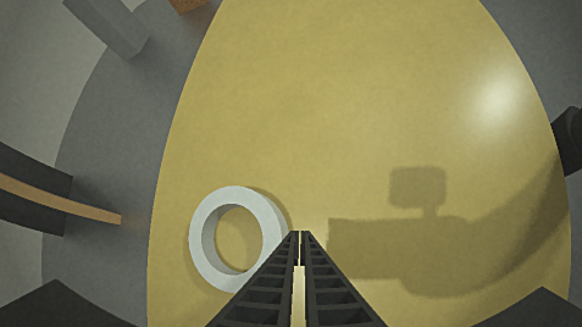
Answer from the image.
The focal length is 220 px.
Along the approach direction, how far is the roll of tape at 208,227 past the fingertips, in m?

Around 0.08 m.

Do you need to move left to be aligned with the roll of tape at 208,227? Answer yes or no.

Yes.

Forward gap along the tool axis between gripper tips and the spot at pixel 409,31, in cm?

Around 13 cm.

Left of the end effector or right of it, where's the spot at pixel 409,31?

Right.

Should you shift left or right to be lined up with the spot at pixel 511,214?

Right.

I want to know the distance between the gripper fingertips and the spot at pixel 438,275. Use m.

Around 0.15 m.

